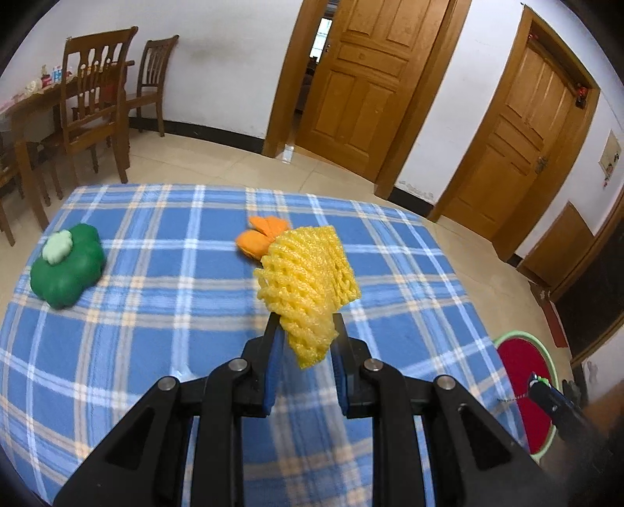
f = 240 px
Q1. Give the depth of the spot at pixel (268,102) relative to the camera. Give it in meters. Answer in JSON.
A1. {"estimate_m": 1.395}

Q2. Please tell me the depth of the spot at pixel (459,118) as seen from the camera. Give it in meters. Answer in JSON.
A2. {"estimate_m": 1.126}

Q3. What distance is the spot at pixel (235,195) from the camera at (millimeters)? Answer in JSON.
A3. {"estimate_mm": 290}

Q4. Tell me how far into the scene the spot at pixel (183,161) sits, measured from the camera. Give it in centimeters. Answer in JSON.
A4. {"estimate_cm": 138.3}

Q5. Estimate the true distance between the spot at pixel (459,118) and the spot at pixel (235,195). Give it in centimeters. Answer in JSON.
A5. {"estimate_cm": 158.2}

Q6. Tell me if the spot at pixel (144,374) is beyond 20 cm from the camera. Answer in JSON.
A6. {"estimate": false}

